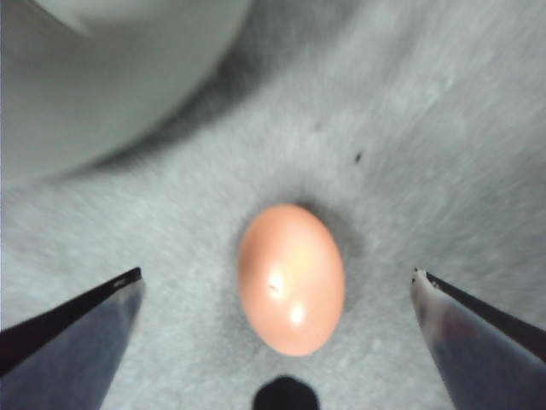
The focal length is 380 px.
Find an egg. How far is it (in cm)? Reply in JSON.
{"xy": [291, 277], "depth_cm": 14.9}
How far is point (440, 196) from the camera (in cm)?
18.2
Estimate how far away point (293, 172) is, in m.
0.19
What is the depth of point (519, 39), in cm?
18.9
